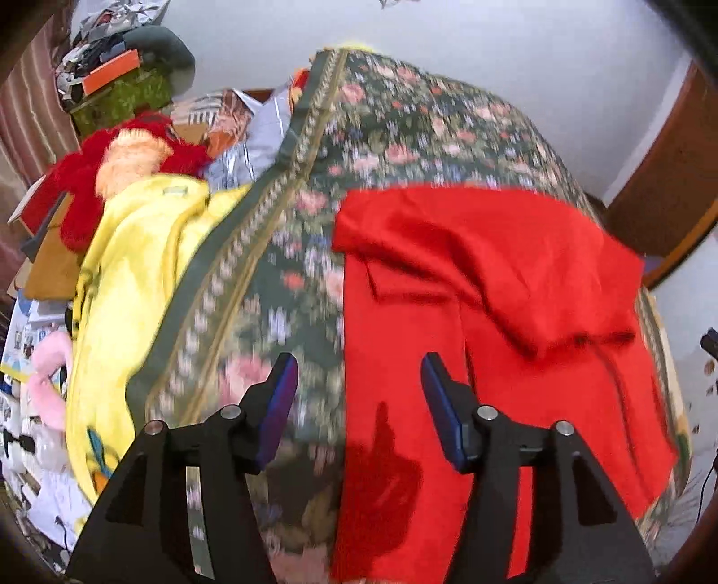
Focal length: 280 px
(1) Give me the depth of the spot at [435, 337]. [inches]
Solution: That's 8.8 inches.
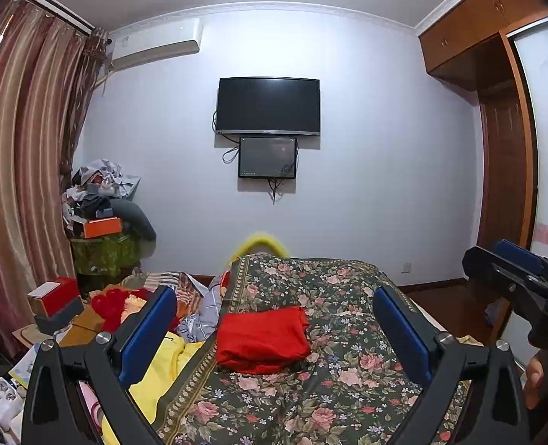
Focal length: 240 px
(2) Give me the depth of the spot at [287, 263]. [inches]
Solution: That's 38.7 inches.
